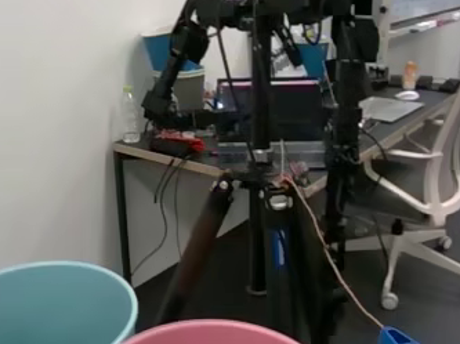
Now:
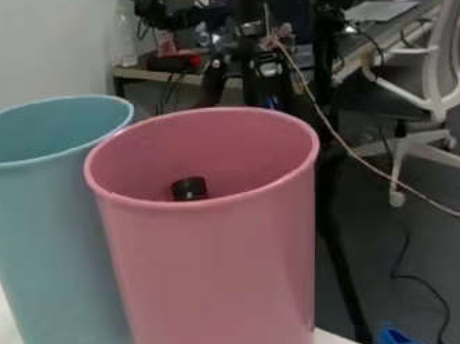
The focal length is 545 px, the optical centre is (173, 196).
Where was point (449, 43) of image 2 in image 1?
[451, 148]
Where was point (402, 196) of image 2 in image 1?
[395, 298]
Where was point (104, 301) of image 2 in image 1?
out of view
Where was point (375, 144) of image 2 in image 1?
[370, 238]
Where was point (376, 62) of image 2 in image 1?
[377, 156]
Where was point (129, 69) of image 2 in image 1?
[130, 147]
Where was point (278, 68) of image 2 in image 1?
[288, 201]
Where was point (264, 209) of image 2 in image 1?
out of view
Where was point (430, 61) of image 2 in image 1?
[432, 167]
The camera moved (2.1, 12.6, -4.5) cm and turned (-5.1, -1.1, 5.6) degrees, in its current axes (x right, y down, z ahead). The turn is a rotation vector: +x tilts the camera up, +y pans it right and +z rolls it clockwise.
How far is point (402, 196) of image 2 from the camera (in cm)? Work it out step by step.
Match in image 1: (395, 298)
Lens distortion: small
With the camera's turn undone = (395, 298) rotated by (5.1, 1.1, -5.6) degrees = (411, 227)
Shift in y = 227 - 196 = 31 px
Pixels from centre = 227 - 196 = 31 px
Depth = (focal length × move down - pixels from centre × move ahead) / shift = (545 × 12.6 - 31 × (-4.5)) / 31 = (6867 - (-139.5)) / 31 = 7006.5 / 31 = 226.0 cm
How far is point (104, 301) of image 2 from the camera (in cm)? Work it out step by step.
Match in image 1: out of view, so can't triangulate
Depth ≈ 48.1 cm
